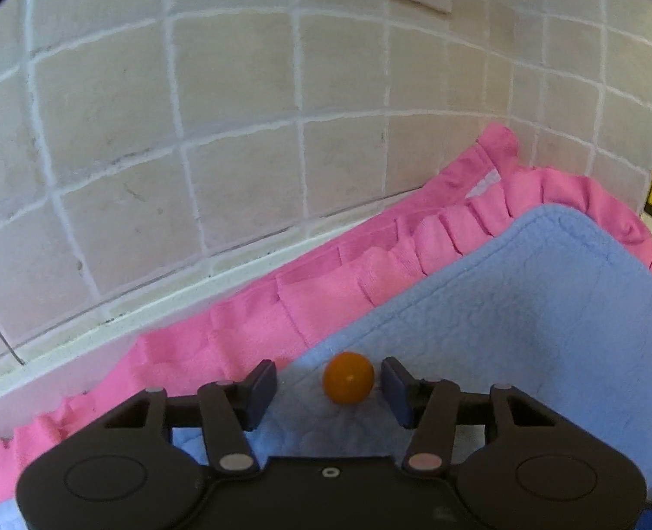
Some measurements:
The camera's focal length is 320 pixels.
Q1. How long would a straight line from the pink ruffled cloth at (x=258, y=321) to the spot at (x=107, y=278) be in centimetres?
A1. 10 cm

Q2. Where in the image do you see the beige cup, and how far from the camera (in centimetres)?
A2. not in the image

Q3. Point to a light blue quilted cloth.
A3. (x=524, y=317)

Q4. How far are the spot at (x=152, y=420) and the spot at (x=534, y=235) from each other in centimetres?
A4. 31 cm

Q5. How far does the small orange fruit lie from the point of view of this shot in centimetres?
A5. 14 cm

Q6. Tell me how far it is between the spot at (x=424, y=353) and the spot at (x=207, y=78). (in centimetres)
A6. 19 cm

Q7. In this picture, how far from the camera is the tiled wall at (x=199, y=117) in centimetres?
A7. 15 cm

